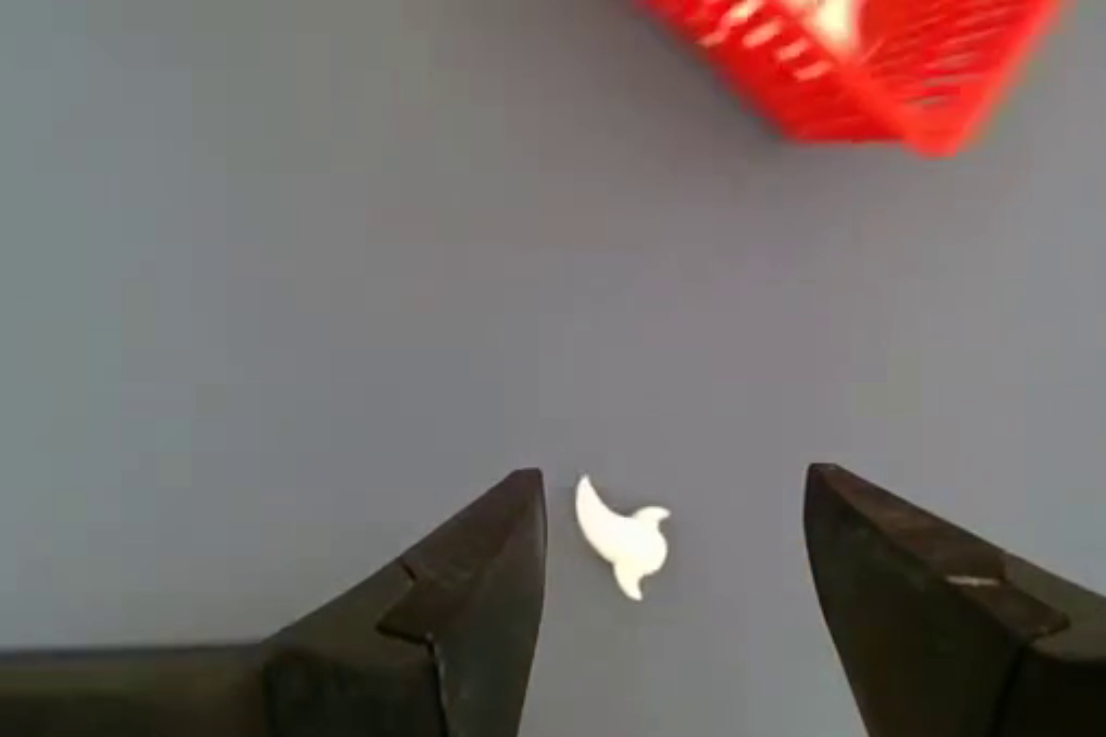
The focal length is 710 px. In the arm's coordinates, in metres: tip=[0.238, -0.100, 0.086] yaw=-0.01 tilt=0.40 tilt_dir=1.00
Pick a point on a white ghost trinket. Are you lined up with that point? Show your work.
White ghost trinket: at (624, 540)
Spot straight below the gripper: (571, 450)
Gap right in the image ≈ 0.014 m
Gap up in the image ≈ -0.025 m
Image right, in the arm's axes = (cos(yaw), sin(yaw)) = (cos(-0.01), sin(-0.01)) = (1.000, -0.010)
Image up, in the arm's axes = (-sin(yaw), cos(yaw)) = (0.010, 1.000)
Move = gap right × image right + gap up × image up = 0.014 × (1.000, -0.010) + (-0.025) × (0.010, 1.000) = (0.014, -0.025) m
Goal = tip + move = (0.238, -0.100) + (0.014, -0.025) = (0.252, -0.125) m
Distance to move = √(0.014² + (-0.025)²) = 0.029 m
Lined up (within 0.02 m)? 0.029 ≥ 0.02, so no
